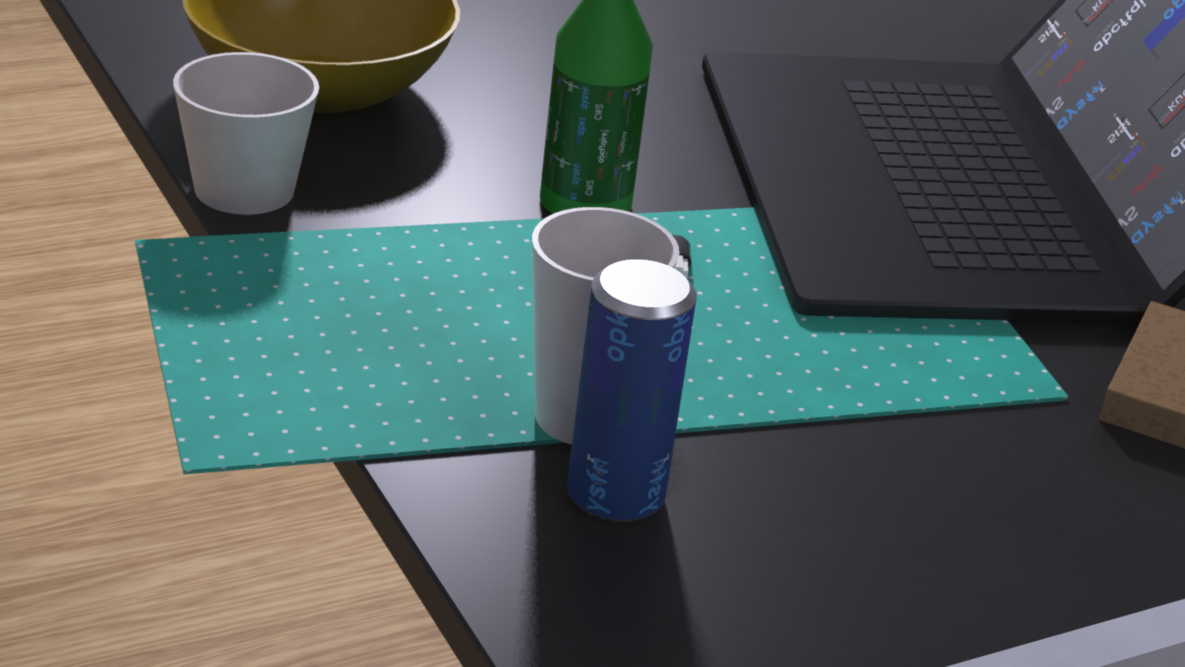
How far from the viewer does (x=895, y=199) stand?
1.42 meters

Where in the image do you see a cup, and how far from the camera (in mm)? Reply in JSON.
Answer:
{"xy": [241, 145], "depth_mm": 1305}

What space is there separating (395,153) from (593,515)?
1.339ft

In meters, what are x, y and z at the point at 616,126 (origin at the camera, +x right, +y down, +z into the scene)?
(0.015, -0.130, 1.338)

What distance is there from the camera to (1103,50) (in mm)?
1520

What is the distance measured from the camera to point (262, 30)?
153.1 centimetres

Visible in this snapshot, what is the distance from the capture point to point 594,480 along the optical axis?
3.612ft

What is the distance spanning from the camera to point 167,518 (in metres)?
2.35

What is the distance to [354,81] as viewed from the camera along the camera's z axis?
1.41 m

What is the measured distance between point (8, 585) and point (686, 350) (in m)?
1.36

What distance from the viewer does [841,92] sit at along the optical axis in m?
1.55

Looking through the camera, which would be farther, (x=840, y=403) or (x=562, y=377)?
(x=840, y=403)

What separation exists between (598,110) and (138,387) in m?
1.36

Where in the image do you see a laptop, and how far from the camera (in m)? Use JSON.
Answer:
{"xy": [974, 172], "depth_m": 1.463}

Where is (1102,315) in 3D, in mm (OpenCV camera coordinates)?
(319, -11, 1331)

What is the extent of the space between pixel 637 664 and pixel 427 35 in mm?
632

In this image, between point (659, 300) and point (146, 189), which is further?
point (146, 189)

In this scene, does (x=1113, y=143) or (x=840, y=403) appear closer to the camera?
(x=840, y=403)

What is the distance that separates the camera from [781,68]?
1.57m
